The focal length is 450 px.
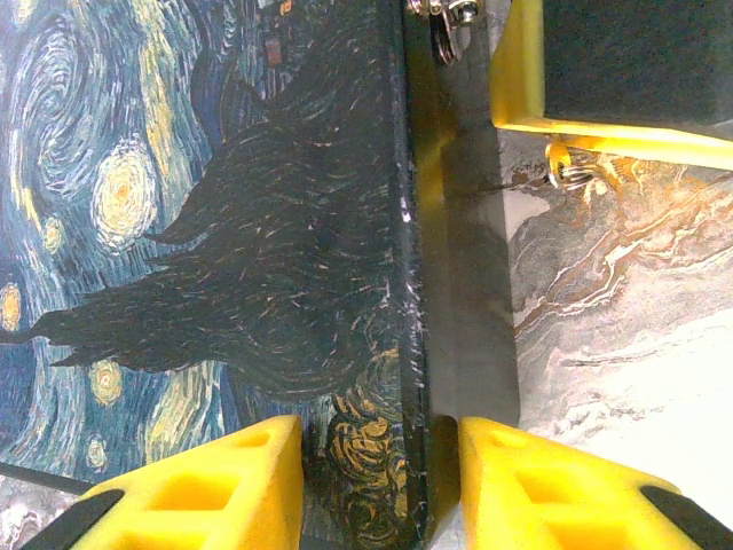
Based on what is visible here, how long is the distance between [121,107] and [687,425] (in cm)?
18.0

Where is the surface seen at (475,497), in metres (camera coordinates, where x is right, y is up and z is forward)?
(0.018, -0.039, 0.078)

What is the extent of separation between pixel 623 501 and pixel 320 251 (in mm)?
60

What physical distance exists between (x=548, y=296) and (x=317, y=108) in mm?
102

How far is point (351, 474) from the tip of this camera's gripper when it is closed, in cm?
1.3

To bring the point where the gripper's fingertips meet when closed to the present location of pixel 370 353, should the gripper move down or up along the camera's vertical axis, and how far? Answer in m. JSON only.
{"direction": "up", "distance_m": 0.022}

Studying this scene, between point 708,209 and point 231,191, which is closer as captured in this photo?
point 231,191

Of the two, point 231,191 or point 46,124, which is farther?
point 46,124

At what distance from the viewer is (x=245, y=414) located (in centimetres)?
9.5

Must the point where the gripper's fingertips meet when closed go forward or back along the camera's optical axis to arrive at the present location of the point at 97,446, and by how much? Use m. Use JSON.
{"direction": "forward", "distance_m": 0.030}

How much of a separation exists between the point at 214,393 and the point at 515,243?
0.354 feet

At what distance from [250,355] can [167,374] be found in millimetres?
28

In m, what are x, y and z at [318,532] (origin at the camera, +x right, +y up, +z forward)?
(-0.010, -0.050, 0.086)

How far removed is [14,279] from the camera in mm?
143

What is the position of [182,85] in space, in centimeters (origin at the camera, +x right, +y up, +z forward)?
(-4.4, 4.4, 10.4)

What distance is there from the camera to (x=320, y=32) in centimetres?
8.3

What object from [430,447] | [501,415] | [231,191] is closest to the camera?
[430,447]

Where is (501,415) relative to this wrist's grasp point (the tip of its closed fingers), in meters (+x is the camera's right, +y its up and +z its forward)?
(0.034, -0.003, 0.029)

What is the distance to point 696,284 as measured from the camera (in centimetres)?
12.9

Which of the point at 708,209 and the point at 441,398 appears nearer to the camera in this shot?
the point at 441,398

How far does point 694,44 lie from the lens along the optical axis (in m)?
0.067

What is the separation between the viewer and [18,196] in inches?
5.59

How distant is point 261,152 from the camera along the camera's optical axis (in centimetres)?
9.2

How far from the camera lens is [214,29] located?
99mm

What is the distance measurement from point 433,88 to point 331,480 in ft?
0.250

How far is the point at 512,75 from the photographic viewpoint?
9.8 centimetres

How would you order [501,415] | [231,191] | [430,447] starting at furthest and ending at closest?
[501,415], [231,191], [430,447]
